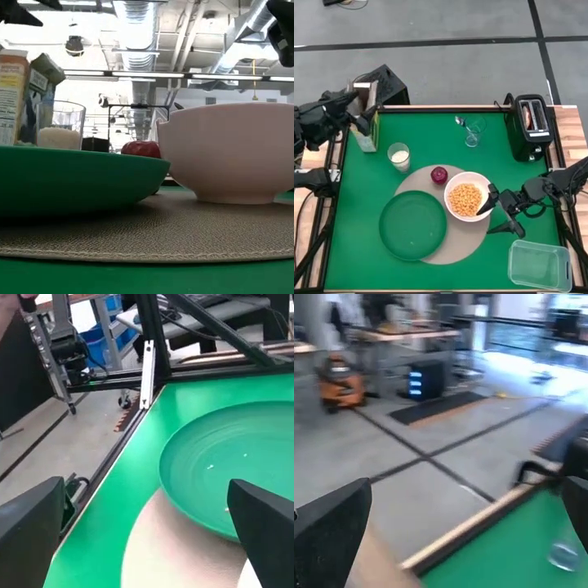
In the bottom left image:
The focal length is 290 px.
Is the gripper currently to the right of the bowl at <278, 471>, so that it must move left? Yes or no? No
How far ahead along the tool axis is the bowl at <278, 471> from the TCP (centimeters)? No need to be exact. 23
